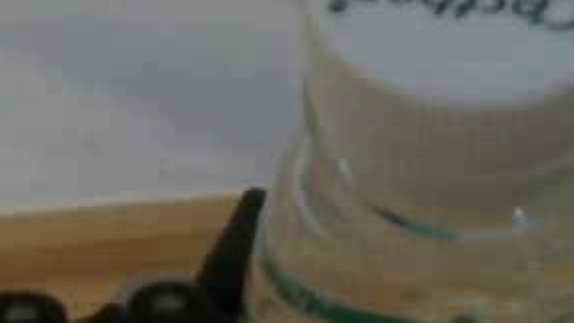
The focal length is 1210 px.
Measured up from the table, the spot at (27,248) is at 0.00 meters.
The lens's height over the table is 0.33 meters.
